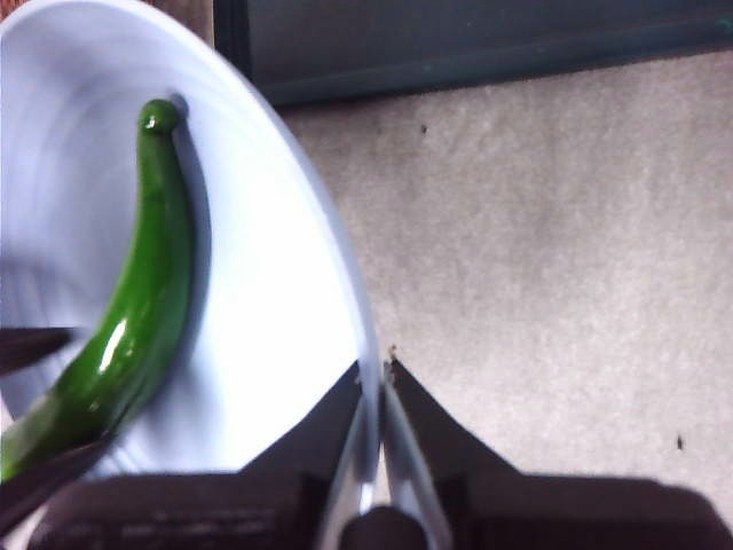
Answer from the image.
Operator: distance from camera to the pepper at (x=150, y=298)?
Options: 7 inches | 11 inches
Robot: 7 inches
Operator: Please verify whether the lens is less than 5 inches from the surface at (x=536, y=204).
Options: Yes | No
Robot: No
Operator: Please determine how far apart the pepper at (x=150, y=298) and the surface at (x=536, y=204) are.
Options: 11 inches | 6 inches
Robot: 6 inches
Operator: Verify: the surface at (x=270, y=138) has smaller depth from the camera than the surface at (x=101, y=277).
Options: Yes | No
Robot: Yes
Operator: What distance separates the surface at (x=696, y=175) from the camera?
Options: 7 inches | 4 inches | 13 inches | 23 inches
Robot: 7 inches
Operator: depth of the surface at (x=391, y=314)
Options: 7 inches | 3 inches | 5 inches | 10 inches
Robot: 10 inches
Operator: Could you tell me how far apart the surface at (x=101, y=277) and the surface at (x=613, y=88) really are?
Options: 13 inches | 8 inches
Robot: 8 inches
